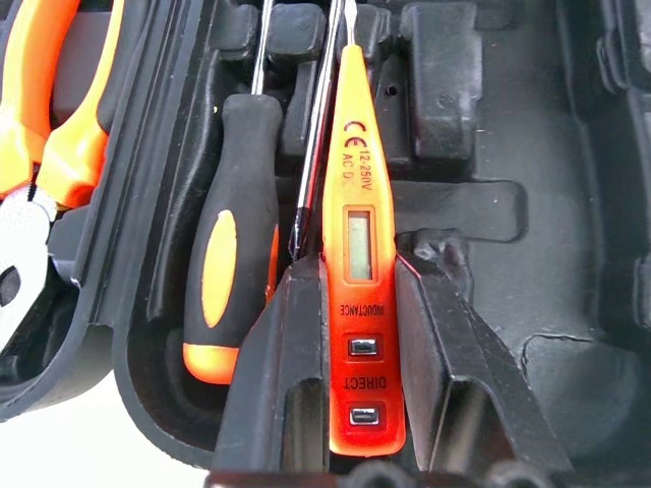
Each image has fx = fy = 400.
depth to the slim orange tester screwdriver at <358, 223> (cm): 9
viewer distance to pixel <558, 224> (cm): 12
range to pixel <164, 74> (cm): 12
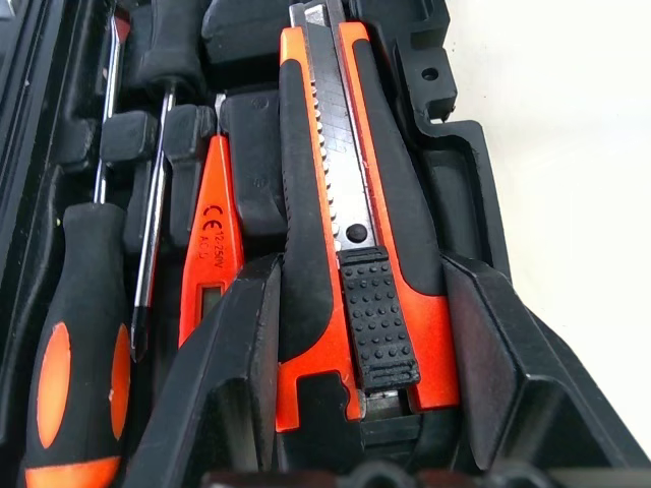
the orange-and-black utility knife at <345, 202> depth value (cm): 12
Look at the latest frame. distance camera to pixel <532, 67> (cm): 16
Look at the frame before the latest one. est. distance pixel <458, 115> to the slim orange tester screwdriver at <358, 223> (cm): 5
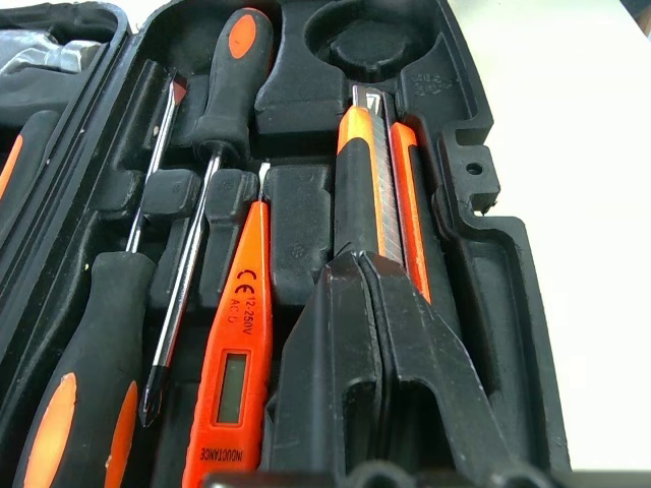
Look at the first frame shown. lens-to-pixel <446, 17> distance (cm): 12
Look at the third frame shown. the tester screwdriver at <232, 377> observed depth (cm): 10
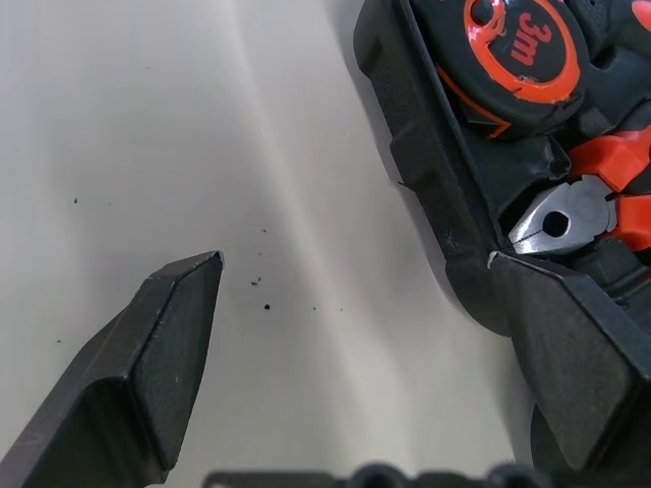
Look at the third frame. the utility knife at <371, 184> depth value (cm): 13
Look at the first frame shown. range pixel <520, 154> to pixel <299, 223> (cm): 7
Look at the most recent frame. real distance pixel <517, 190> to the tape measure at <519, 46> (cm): 4
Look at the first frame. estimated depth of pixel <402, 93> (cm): 12
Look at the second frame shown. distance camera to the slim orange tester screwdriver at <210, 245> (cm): 12
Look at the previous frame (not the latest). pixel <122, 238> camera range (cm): 14
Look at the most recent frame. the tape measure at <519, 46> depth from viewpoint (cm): 12
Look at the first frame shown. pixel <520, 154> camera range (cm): 12
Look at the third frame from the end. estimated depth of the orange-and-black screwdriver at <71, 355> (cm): 11
